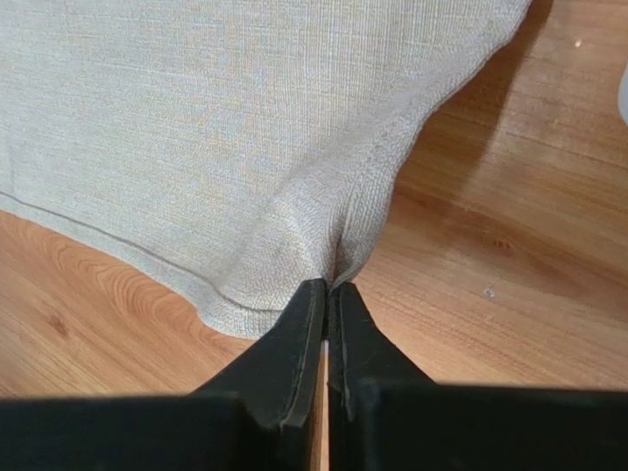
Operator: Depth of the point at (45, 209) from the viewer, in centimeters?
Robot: 28.2
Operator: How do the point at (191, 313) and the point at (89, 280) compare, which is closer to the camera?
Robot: point at (191, 313)
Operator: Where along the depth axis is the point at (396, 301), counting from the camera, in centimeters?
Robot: 18.2
